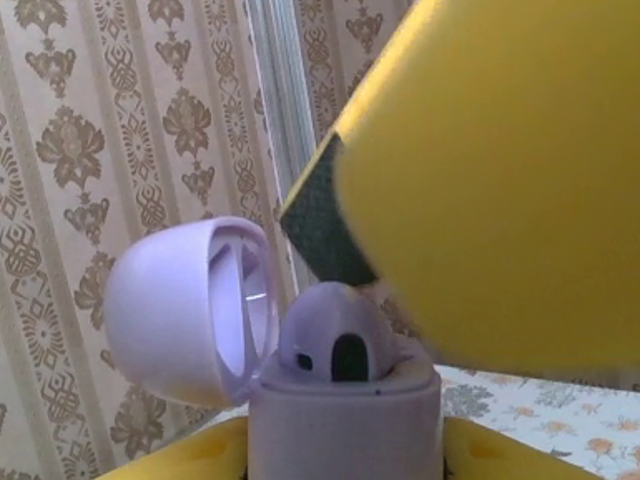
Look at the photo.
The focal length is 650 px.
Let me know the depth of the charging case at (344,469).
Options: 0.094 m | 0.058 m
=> 0.058 m
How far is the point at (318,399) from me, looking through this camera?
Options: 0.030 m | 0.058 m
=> 0.058 m
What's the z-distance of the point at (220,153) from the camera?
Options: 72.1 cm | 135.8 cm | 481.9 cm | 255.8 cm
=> 72.1 cm
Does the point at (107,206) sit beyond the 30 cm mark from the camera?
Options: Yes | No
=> Yes
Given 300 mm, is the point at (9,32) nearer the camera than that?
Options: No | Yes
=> No
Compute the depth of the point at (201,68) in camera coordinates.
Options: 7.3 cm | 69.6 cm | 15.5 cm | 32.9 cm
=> 69.6 cm
